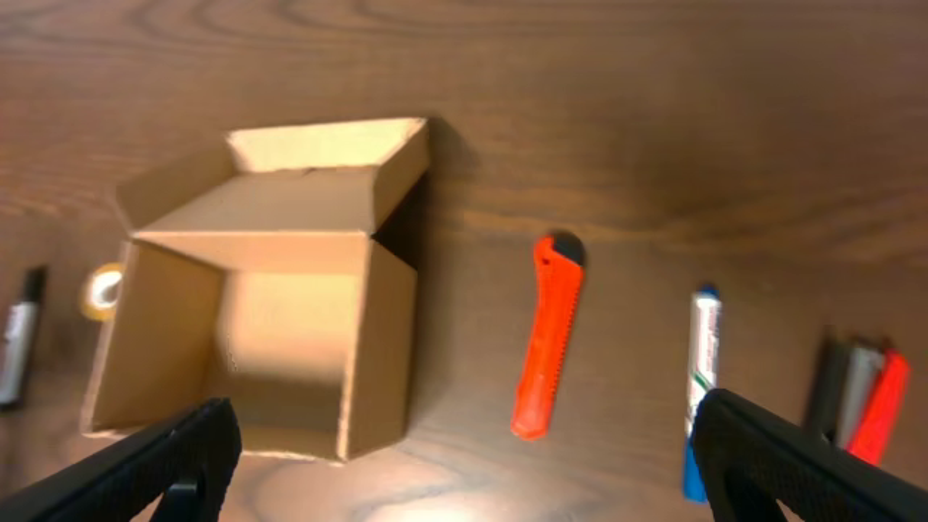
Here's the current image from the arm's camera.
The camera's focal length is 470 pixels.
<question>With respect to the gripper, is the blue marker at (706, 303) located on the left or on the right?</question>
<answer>The answer is right.</answer>
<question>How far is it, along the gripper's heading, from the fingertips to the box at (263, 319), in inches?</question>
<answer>10.9 inches more.</answer>
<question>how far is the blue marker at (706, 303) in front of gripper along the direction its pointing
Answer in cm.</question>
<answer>About 20.9 centimeters along the axis.</answer>
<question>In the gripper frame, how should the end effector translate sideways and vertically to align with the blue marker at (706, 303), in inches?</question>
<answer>Move the gripper 6.6 inches to the right and 3.5 inches down.</answer>
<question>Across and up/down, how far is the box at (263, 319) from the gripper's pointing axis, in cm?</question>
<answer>The alignment correction needed for the box at (263, 319) in the gripper's own frame is 17.3 centimeters to the left and 14.7 centimeters down.</answer>
